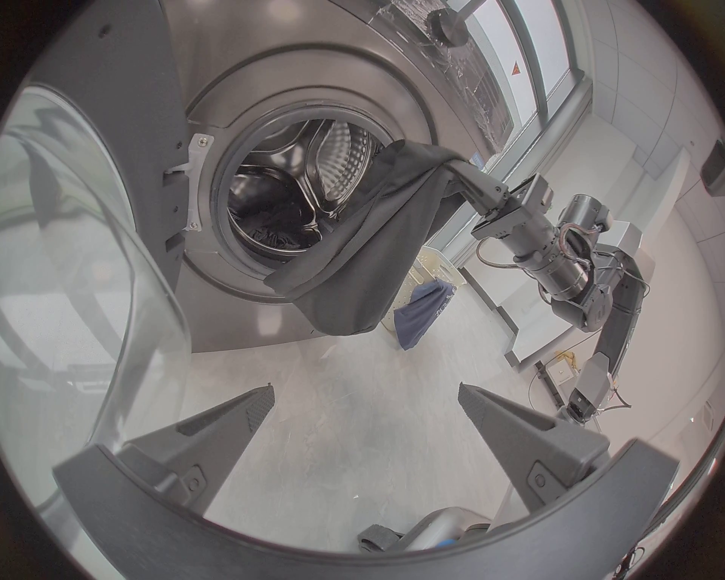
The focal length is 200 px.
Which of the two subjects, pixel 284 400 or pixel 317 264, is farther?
pixel 284 400

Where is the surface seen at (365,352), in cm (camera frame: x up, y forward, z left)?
(-25.0, 76.8, -1.6)

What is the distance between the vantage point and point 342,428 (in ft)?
1.688

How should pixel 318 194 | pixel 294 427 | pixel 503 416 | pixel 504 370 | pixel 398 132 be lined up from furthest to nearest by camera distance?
pixel 504 370 → pixel 318 194 → pixel 294 427 → pixel 398 132 → pixel 503 416

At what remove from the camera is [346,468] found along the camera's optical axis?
431 millimetres

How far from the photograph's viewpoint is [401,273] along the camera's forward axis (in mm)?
224

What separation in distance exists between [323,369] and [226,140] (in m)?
0.637

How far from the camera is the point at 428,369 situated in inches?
34.86

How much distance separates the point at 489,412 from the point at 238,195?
63.7cm

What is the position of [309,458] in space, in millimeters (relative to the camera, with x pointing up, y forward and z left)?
(-447, 409, 138)

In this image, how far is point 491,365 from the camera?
50.19 inches

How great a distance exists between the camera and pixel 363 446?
50.2 cm

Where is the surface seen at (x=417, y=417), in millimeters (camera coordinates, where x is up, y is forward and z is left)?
(-499, 668, -216)

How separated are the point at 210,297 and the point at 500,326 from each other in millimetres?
2620

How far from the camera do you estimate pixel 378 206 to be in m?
0.197

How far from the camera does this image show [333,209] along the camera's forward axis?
630 millimetres

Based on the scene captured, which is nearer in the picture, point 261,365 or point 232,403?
point 232,403

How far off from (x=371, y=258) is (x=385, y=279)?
31 millimetres

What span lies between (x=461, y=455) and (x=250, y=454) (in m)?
0.811

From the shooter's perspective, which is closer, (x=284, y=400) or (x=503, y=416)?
(x=503, y=416)

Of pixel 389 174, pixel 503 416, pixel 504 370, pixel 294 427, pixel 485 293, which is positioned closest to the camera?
pixel 503 416

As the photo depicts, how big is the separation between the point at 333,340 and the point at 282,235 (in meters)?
0.424

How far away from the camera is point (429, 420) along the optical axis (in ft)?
2.242
